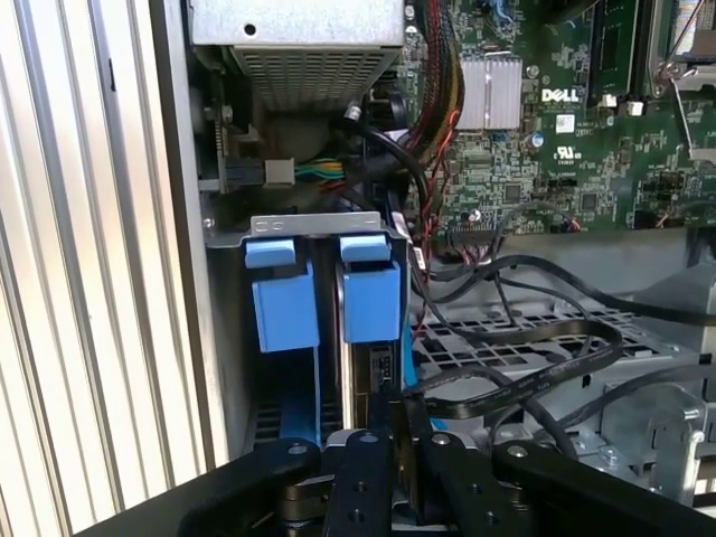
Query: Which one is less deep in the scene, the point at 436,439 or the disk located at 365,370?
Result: point at 436,439
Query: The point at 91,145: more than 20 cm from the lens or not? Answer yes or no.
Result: yes
